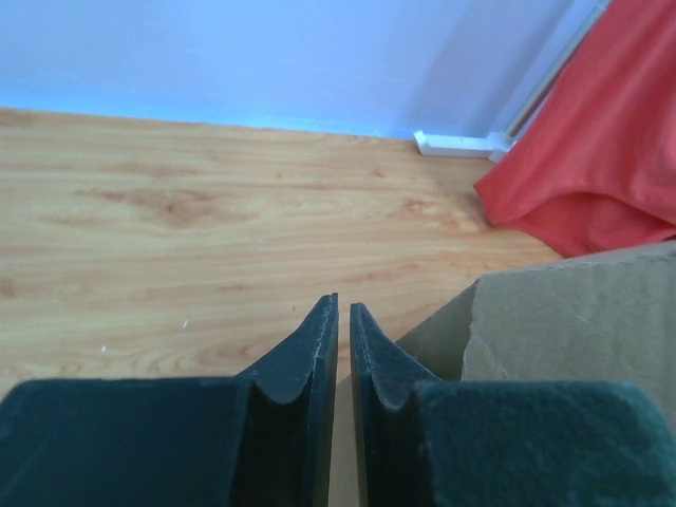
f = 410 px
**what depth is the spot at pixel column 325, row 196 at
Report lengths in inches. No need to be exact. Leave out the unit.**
21

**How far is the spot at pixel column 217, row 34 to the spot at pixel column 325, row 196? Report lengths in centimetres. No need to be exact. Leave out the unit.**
23

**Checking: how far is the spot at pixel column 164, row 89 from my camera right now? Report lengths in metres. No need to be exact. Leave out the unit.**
0.51

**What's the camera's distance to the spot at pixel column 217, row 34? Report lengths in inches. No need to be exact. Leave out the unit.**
19

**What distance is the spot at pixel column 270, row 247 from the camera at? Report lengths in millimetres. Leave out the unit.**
448

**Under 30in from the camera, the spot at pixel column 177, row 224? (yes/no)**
Yes.

